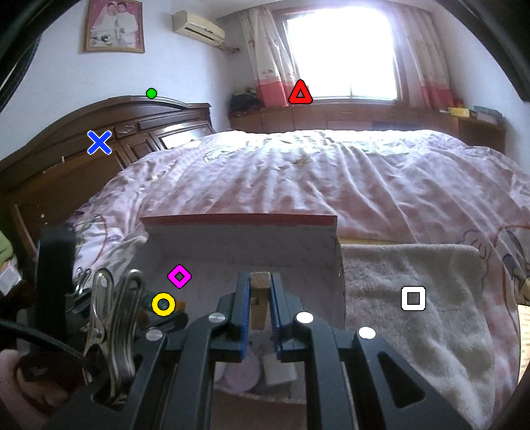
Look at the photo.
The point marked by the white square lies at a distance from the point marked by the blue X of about 1.399 m.
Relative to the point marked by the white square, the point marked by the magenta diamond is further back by 0.119 m.
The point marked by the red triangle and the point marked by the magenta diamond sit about 2.715 m from each other.
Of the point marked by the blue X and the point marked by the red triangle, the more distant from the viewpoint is the point marked by the red triangle.
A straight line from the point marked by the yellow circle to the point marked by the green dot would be 1.606 m long.
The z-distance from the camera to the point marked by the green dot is 1.140 m.
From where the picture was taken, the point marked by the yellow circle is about 0.187 m away.
